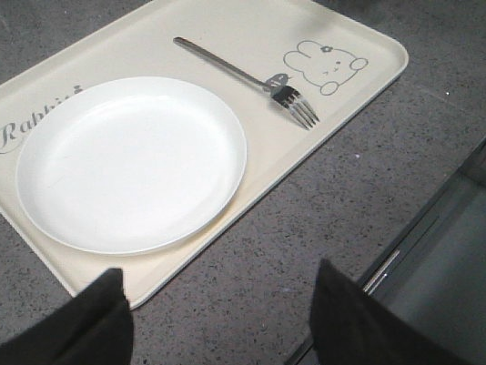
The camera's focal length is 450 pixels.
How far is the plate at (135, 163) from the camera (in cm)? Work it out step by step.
Actual size ≈ 18.2 cm
Opposite edges: (17, 166), (245, 166)
Size in pixels = 245 − 17 = 228 px
Depth = focal length × actual size ÷ size in pixels = 450 × 18.2 ÷ 228 = 35.9 cm
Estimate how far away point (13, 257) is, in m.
0.33
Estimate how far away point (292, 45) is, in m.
0.46
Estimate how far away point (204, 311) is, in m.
0.30
